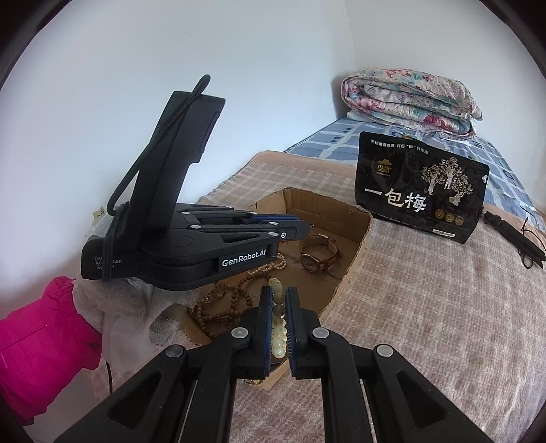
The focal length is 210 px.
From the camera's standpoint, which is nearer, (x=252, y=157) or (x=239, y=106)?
(x=239, y=106)

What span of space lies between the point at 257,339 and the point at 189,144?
0.095 metres

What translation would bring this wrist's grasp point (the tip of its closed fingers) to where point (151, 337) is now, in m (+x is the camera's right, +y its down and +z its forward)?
(-0.098, 0.042, 0.001)

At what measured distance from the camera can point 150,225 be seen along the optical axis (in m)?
0.092

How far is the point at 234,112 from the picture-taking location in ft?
1.593

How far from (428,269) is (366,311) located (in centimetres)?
12.5

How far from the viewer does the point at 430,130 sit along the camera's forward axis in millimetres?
711

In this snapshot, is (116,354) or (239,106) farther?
(239,106)

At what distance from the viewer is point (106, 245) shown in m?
0.077

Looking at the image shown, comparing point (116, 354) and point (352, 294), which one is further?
point (352, 294)

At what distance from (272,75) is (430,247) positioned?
0.650m

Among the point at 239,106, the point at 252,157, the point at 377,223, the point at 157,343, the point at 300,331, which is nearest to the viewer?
the point at 300,331

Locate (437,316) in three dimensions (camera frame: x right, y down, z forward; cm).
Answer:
(21.1, 10.3, 19.7)

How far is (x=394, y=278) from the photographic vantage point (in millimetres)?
256

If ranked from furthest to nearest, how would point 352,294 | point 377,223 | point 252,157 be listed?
point 252,157 → point 377,223 → point 352,294

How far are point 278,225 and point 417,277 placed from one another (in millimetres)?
227

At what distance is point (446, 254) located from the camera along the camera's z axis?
0.851ft

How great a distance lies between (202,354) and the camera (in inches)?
2.72

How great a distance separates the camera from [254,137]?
0.580 meters

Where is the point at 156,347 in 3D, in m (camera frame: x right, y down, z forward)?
(-0.099, 0.093, 0.138)

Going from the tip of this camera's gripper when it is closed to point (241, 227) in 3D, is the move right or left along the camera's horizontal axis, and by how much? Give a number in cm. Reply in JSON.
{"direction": "left", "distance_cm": 2.3}

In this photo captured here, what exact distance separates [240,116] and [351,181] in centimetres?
34.7

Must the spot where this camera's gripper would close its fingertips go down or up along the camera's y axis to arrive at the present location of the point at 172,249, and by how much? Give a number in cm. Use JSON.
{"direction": "up", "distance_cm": 3.1}

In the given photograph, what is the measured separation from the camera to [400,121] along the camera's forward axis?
0.778m

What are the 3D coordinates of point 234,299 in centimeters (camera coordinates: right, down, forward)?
(-5.3, 8.3, 26.7)

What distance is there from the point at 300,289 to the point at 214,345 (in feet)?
0.688

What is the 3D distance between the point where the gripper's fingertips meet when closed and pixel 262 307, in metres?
0.028
